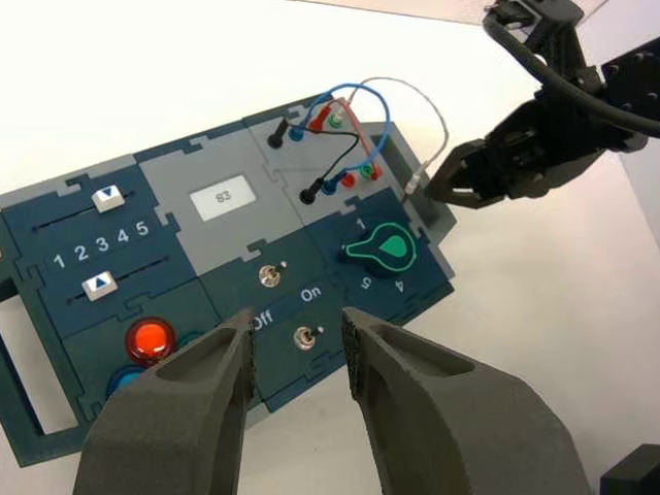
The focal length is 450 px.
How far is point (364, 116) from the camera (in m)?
0.547
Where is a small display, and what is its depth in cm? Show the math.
Pixel: (221, 198)
Opposite edges: (196, 208), (250, 186)
Size in the image = √((250 - 196)² + (208 - 186)²) = 58 px
Physical size ≈ 4.8 cm
Distance from the camera = focal length × physical size / size in the image = 450 × 4.8 / 58 = 37.2 cm
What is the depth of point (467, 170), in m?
0.350
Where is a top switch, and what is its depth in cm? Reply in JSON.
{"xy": [108, 198], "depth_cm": 31.1}
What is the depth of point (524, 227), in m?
0.569
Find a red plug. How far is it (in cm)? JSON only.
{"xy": [315, 126], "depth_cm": 40.0}
